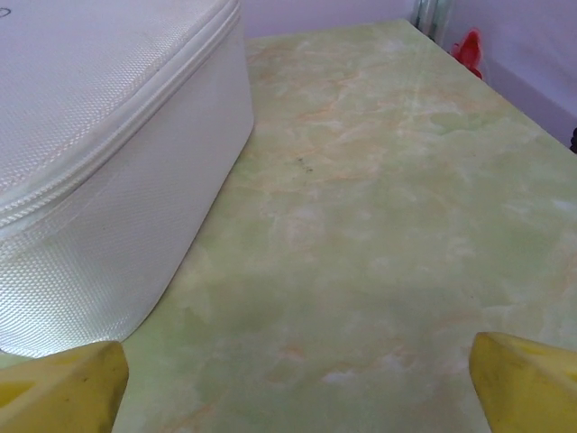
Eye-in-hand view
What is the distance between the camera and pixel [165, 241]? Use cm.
16.9 cm

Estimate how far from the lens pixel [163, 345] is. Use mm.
162 mm

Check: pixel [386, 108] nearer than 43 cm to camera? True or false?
True

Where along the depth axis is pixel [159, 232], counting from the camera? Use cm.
16.3 cm

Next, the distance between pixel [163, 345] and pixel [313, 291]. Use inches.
3.0 in

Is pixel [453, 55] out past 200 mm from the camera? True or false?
True

